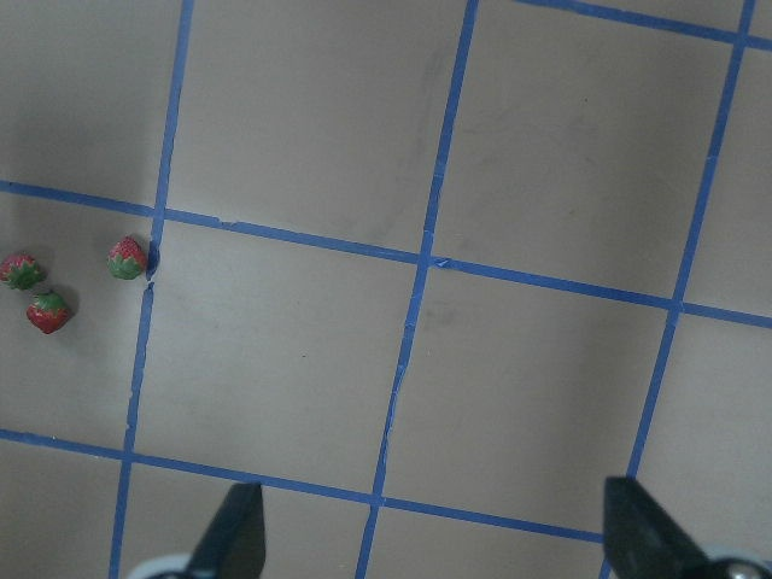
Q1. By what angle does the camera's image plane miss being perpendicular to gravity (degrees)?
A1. 8

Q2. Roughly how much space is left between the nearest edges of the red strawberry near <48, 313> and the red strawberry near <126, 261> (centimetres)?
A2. 6.0

